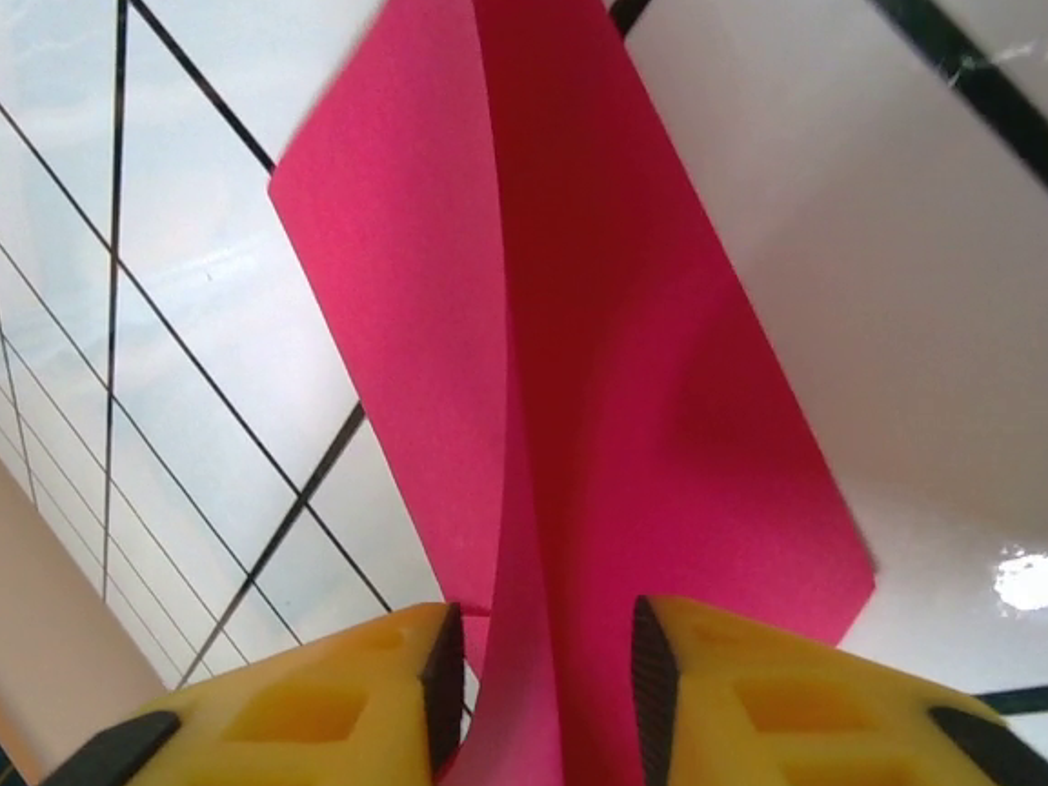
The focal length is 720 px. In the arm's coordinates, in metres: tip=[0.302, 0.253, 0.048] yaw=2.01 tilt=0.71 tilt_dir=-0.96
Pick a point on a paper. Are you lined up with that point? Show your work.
Paper: pixel (583, 412)
Going straight down, the gripper lands at: (647, 533)
Offset right in the picture ≈ -0.012 m
Offset up in the picture ≈ 0.017 m
Picture right, in the arm's axes = (cos(yaw), sin(yaw)) = (cos(2.01), sin(2.01)) = (-0.425, 0.905)
Picture up, in the arm's axes = (-sin(yaw), cos(yaw)) = (-0.905, -0.425)
Move = offset right × picture right + offset up × picture up = -0.012 × (-0.425, 0.905) + 0.017 × (-0.905, -0.425) = (-0.010, -0.018) m
Target = tip + move = (0.302, 0.253) + (-0.010, -0.018) = (0.292, 0.235) m
Length of the move = √((-0.010)² + (-0.018)²) = 0.021 m
Lined up (within 0.02 m)? 0.021 ≥ 0.02, so no
